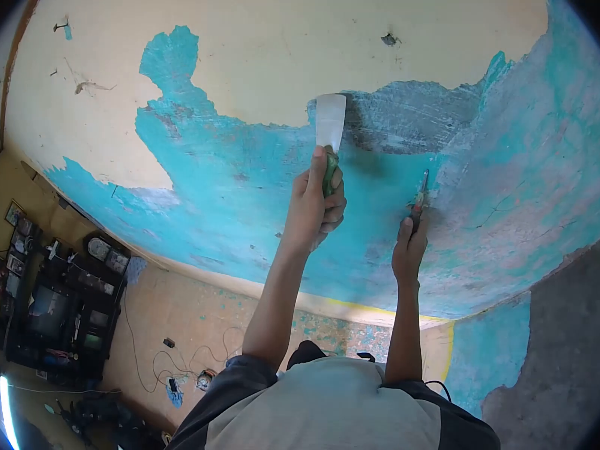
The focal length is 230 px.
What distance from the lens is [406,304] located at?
41.4cm

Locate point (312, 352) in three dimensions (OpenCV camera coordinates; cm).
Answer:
(5.8, 54.1, 87.8)

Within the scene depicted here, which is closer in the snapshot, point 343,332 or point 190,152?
point 190,152

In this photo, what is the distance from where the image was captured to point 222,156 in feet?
1.386

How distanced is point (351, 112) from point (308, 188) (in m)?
0.120

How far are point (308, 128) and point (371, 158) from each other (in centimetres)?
10.7

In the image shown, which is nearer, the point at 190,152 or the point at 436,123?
the point at 436,123

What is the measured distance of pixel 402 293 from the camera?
1.388 ft

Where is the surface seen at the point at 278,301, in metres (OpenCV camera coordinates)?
(-0.032, 0.114, 0.331)

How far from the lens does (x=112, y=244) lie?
2.238 meters

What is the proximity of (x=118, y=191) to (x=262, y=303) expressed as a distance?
832 mm

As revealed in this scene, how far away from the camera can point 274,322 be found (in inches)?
13.24

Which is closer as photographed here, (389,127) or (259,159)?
(389,127)

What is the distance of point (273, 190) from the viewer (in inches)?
19.27

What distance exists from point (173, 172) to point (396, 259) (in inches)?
21.90

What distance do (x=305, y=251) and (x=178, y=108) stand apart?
0.322m

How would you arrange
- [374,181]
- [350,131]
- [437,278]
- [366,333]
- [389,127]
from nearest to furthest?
1. [389,127]
2. [350,131]
3. [374,181]
4. [437,278]
5. [366,333]

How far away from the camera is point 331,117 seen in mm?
273

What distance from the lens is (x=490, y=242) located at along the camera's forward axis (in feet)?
1.334

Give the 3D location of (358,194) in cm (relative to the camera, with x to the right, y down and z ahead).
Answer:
(11.2, -5.8, 43.2)

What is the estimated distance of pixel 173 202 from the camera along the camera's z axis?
681 mm

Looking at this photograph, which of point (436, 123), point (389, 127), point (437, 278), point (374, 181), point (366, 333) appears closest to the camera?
point (436, 123)

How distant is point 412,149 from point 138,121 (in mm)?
518
